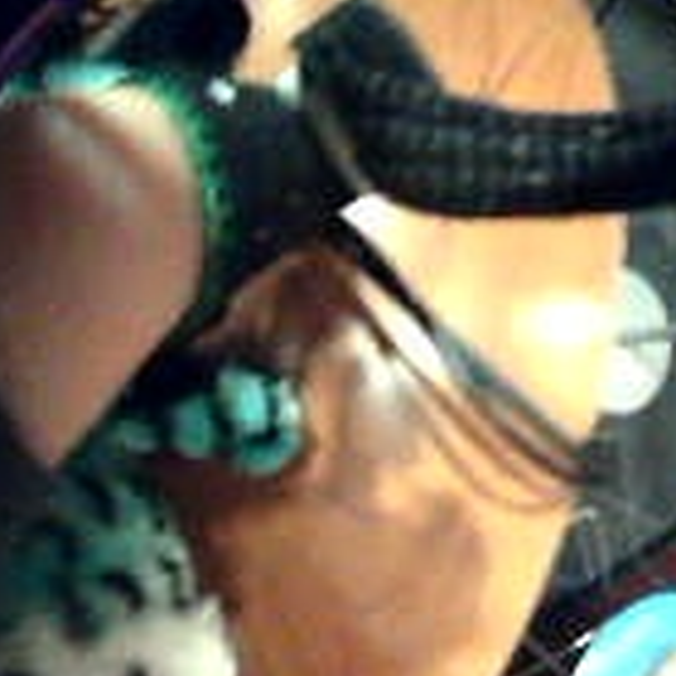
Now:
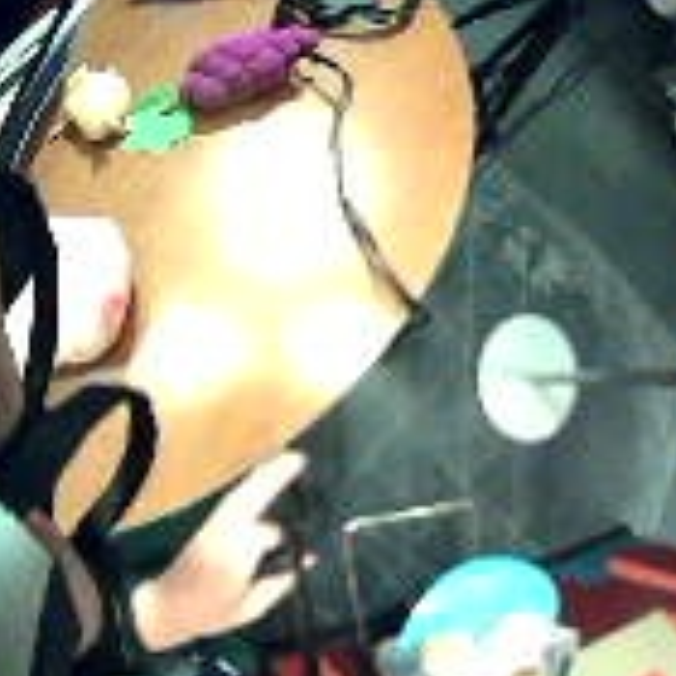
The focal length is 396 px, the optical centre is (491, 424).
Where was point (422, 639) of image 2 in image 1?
out of view
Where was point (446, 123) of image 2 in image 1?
out of view
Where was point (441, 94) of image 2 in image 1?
out of view
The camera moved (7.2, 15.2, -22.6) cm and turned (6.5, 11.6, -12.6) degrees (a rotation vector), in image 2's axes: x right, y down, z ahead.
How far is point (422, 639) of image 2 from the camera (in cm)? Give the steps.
Same point in image 1: out of view, so can't triangulate
Depth ≈ 76.2 cm
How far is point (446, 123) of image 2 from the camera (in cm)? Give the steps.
Same point in image 1: out of view, so can't triangulate
Depth ≈ 33.7 cm
